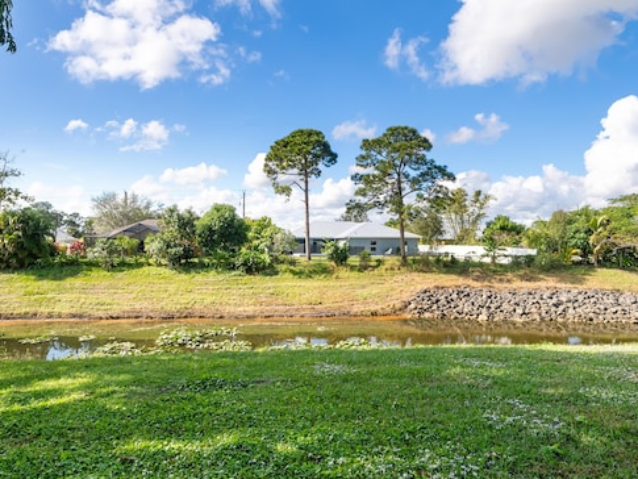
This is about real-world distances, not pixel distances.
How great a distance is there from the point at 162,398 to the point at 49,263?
73.4 feet

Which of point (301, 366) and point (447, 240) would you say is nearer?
point (301, 366)

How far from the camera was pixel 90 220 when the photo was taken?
52107mm

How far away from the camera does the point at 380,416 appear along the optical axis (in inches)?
179

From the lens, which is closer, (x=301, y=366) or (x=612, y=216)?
(x=301, y=366)

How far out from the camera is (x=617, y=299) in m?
21.8

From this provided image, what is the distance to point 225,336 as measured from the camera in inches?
595

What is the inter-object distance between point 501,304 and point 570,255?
9799 millimetres

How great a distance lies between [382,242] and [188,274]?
19.7 meters

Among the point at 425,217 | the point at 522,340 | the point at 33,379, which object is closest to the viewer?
the point at 33,379

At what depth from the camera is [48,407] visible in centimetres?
491

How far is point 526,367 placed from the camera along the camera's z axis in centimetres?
684

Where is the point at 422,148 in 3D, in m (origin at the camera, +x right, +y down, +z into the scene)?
(6.68, -5.90, 26.35)

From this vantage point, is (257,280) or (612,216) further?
(612,216)

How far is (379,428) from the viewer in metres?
4.20

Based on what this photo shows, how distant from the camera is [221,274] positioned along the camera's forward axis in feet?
78.3

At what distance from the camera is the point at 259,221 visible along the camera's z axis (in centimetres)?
3190

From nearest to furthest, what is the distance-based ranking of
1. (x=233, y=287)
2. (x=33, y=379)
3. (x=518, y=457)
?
(x=518, y=457) → (x=33, y=379) → (x=233, y=287)

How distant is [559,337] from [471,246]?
25245 millimetres

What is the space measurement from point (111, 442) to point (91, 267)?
22.6m

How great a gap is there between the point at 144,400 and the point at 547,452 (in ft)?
15.1

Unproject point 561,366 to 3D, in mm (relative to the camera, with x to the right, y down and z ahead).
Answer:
(4119, 2169, 6944)

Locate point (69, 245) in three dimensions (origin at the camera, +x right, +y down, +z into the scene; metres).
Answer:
(-19.46, 0.46, 30.58)
